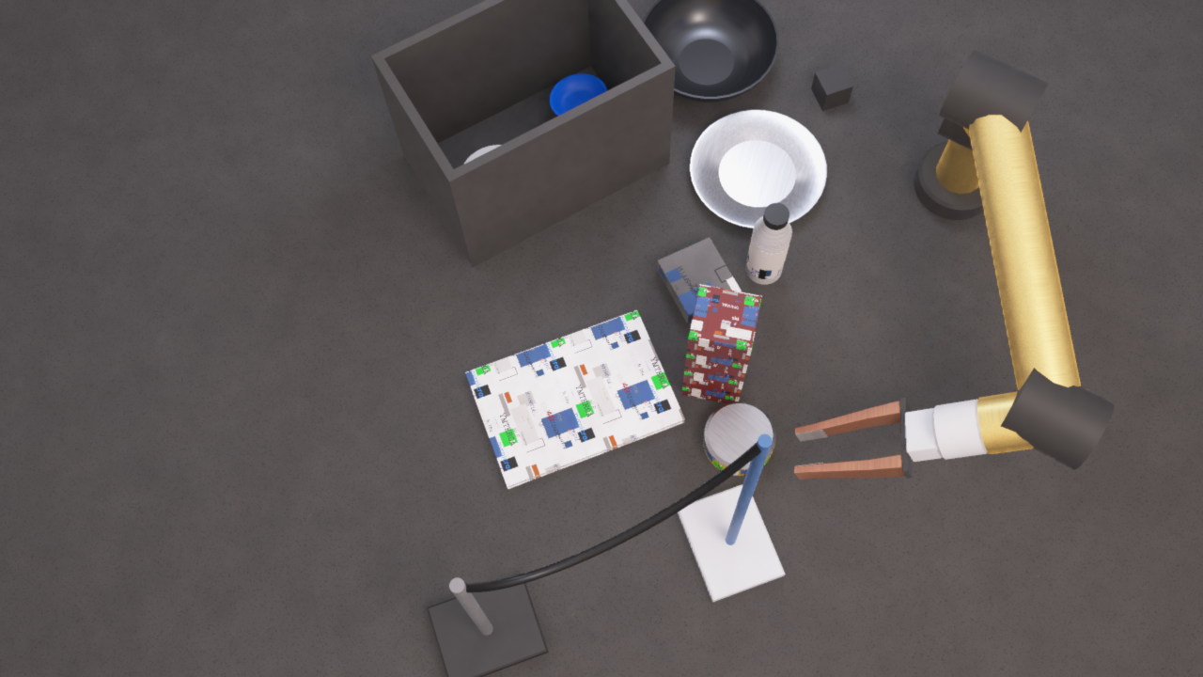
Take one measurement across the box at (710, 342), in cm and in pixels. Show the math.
Actual size ≈ 6.9 cm
Edge pixels: (688, 338), (750, 351)
Apparent size = √((750 - 688)² + (351 - 338)²) = 63 px
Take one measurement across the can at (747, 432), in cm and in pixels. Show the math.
Actual size ≈ 8.5 cm
Edge pixels: (703, 438), (774, 430)
Apparent size = √((774 - 703)² + (438 - 430)²) = 71 px
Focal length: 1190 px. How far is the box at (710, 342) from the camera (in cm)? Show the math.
Depth = focal length · actual size / apparent size = 1190 · 6.9 / 63 = 130.3 cm
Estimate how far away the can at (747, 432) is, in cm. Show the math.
Depth = focal length · actual size / apparent size = 1190 · 8.5 / 71 = 142.5 cm
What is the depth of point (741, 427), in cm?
142.0
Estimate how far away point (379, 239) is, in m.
1.567
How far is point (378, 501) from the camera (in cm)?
143.0
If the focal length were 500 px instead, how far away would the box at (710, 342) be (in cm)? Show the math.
Depth = focal length · actual size / apparent size = 500 · 6.9 / 63 = 54.8 cm
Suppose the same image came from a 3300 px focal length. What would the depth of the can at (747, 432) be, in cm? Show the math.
Depth = focal length · actual size / apparent size = 3300 · 8.5 / 71 = 395.1 cm
